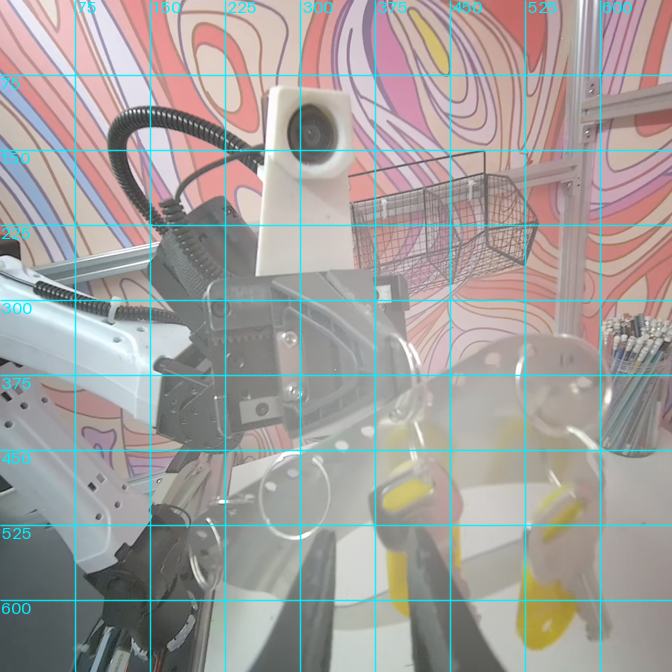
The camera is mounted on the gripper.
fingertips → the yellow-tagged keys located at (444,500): 1 in
